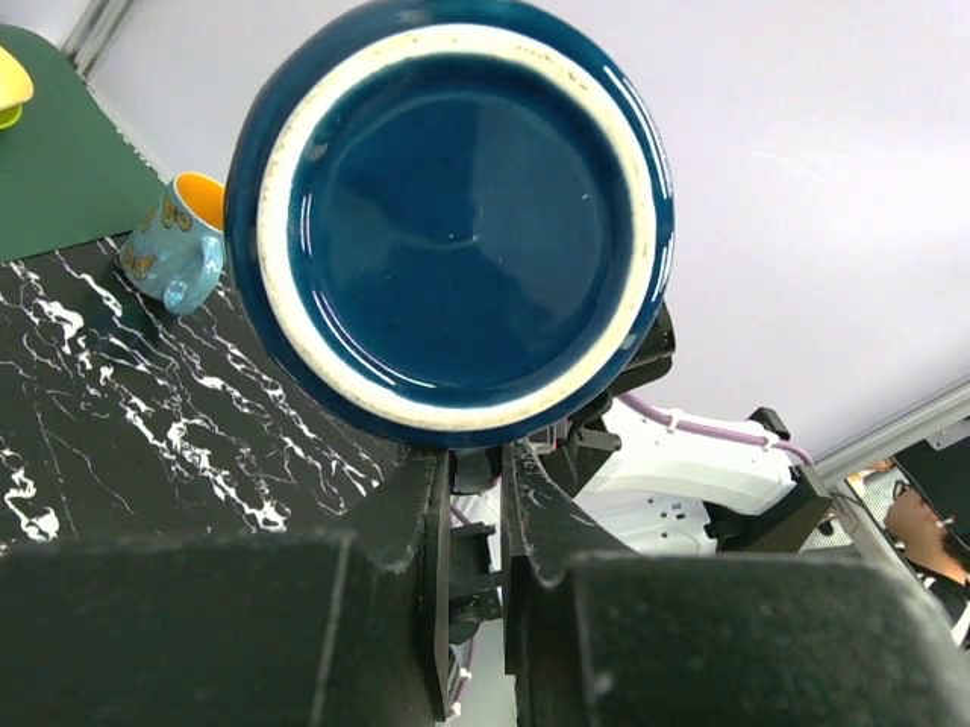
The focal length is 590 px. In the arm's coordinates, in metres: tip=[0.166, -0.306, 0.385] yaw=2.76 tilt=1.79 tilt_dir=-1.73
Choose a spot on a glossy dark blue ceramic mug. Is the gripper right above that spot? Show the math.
Glossy dark blue ceramic mug: pixel (449, 203)
Spot straight below the gripper: below the image
Error right in the image ≈ -0.050 m
Error up in the image ≈ -0.007 m (as if seen from straight overhead; perspective puts the point's pixel above the landing spot)
Image right, in the arm's axes = (cos(yaw), sin(yaw)) = (cos(2.76), sin(2.76)) = (-0.928, 0.372)
Image up, in the arm's axes = (-sin(yaw), cos(yaw)) = (-0.372, -0.928)
Move = error right × image right + error up × image up = -0.050 × (-0.928, 0.372) + (-0.007) × (-0.372, -0.928) = (0.049, -0.012) m
Goal = tip + move = (0.166, -0.306) + (0.049, -0.012) = (0.215, -0.318) m
Length of the move = √(0.049² + (-0.012)²) = 0.050 m
Lined up (within 0.02 m)? 0.050 ≥ 0.02, so no
